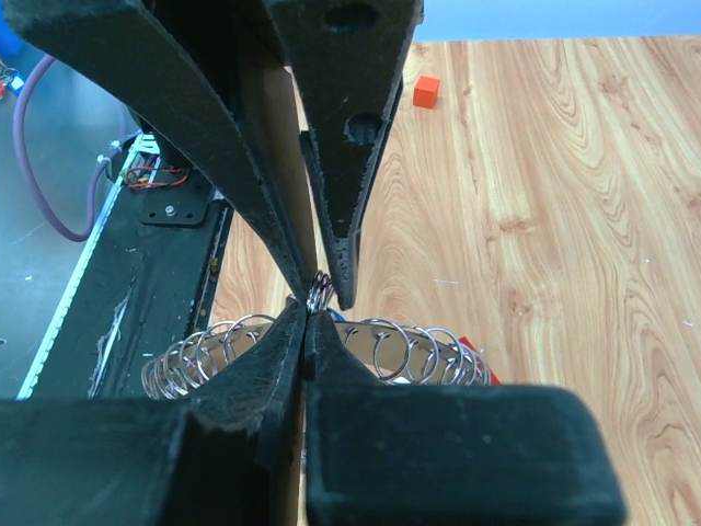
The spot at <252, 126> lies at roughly 98 millimeters from the camera.
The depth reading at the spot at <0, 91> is 607 millimeters.
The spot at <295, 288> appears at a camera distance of 146 millimeters.
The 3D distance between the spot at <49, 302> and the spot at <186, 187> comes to 175 millimeters.
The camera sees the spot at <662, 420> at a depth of 363 millimeters.
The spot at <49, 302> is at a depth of 428 millimeters.
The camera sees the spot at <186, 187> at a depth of 498 millimeters.
